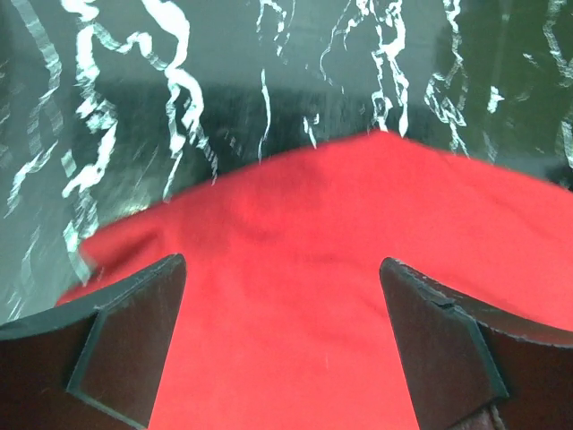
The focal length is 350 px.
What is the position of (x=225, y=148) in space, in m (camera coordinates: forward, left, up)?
(0.215, 0.039, 0.043)

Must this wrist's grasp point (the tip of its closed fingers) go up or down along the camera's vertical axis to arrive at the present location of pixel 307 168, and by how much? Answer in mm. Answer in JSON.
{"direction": "up", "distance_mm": 51}

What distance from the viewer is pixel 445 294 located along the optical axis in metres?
0.10

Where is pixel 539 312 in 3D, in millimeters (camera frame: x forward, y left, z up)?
(278, -202, -76)

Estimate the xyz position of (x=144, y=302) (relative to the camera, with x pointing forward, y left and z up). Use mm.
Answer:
(105, 43, -25)

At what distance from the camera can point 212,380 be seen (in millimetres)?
245

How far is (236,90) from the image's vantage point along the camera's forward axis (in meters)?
0.21

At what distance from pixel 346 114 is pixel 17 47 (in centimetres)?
18.9

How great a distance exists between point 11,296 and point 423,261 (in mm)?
271

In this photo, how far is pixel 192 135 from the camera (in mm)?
211

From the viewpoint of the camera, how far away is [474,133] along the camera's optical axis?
0.24 m

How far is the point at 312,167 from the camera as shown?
0.743 feet

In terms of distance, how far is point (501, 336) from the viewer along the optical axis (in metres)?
0.07

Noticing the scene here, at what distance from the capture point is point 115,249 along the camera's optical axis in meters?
0.22

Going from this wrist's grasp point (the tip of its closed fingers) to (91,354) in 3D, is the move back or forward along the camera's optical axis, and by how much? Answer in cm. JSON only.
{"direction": "back", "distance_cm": 7.2}

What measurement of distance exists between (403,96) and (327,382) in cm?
21.0

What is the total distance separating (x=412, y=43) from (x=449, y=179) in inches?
3.69

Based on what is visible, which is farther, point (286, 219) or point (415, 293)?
point (286, 219)

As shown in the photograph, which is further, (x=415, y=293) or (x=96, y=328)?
(x=415, y=293)

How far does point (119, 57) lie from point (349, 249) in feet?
0.60

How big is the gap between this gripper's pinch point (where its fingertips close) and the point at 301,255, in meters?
0.09

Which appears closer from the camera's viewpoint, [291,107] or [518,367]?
[518,367]

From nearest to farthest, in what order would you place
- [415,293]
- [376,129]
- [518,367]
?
[518,367]
[415,293]
[376,129]

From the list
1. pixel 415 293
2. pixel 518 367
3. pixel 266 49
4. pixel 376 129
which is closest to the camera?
pixel 518 367

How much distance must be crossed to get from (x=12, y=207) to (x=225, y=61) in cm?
15.2

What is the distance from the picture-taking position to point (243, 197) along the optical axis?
0.22 m

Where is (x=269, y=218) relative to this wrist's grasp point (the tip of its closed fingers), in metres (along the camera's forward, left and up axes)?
(0.079, 0.010, 0.019)
